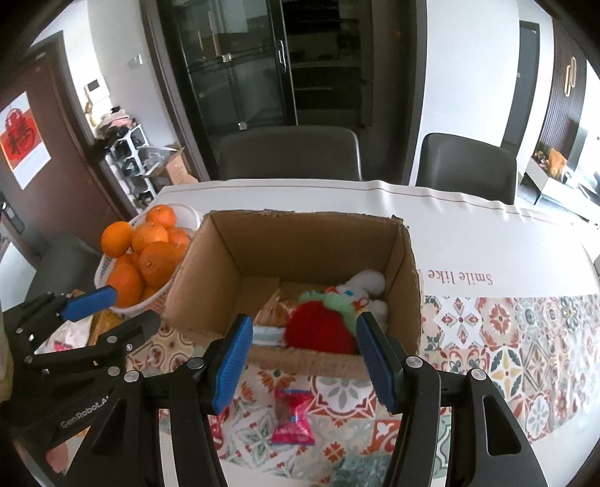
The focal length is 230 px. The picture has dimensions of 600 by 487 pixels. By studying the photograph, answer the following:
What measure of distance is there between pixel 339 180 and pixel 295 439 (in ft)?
1.719

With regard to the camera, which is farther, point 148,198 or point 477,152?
point 148,198

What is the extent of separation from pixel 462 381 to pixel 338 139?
1.740ft

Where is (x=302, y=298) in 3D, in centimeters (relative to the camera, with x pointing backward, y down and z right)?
(-24.5, 4.3, -0.1)

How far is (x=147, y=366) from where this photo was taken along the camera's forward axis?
29.7cm

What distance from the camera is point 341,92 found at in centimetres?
121.8

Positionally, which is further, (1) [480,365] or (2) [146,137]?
(2) [146,137]

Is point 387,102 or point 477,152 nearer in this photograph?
point 477,152

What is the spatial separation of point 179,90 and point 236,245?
152.6cm

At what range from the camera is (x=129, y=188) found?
1472 mm

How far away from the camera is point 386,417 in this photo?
9.21 inches

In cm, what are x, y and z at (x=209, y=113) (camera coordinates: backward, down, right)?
(-125.6, -98.4, -63.8)

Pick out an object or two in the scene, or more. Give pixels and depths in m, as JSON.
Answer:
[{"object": "white plush", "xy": [369, 283], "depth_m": 0.290}, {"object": "pale tissue pack", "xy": [268, 335], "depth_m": 0.239}, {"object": "pink candy wrapper", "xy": [291, 416], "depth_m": 0.226}, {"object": "open cardboard box", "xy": [311, 240], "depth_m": 0.277}]

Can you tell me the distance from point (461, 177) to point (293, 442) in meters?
0.697

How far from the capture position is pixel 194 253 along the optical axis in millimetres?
242

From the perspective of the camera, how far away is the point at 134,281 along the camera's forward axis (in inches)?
11.18

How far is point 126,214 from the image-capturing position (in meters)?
1.570

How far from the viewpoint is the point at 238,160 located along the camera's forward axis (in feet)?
1.829
